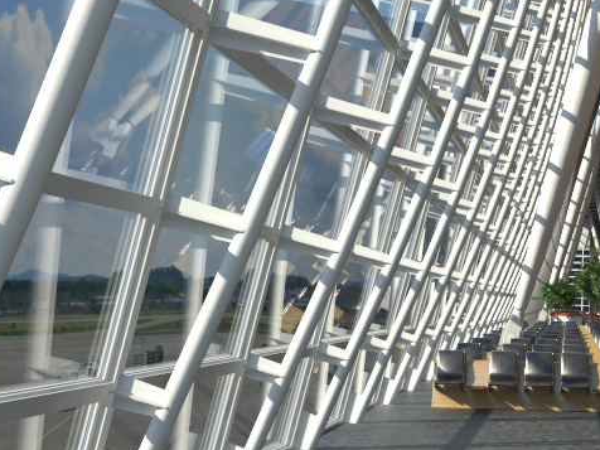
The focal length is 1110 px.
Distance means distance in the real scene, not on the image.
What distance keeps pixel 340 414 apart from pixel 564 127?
11.0 metres

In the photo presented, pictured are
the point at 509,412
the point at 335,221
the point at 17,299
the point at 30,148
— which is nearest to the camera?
the point at 30,148

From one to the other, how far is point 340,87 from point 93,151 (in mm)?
4812

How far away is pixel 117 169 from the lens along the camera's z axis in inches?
244

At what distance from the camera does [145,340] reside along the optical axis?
7.23 m

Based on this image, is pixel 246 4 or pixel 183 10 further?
pixel 246 4

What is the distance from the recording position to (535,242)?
78.1ft

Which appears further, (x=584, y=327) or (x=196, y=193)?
(x=584, y=327)

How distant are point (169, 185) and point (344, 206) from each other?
17.0ft

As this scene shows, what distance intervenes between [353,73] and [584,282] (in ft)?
164

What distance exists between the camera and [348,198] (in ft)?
39.0

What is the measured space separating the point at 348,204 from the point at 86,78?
8.08m

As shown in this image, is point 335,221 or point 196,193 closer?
point 196,193

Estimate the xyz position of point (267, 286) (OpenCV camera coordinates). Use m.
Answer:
(-0.26, 0.52, 9.40)

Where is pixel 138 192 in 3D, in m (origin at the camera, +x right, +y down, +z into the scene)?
(-0.91, -0.18, 6.54)

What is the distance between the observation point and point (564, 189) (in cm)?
2364

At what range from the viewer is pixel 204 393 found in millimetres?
8729

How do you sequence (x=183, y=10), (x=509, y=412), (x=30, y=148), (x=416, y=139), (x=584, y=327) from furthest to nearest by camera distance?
(x=584, y=327)
(x=509, y=412)
(x=416, y=139)
(x=183, y=10)
(x=30, y=148)

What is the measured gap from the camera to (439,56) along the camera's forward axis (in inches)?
467

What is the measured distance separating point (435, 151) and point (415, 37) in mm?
1966

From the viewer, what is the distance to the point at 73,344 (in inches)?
245

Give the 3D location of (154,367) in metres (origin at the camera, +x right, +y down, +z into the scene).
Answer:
(-0.96, 0.95, 7.50)

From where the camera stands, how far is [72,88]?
3932 mm
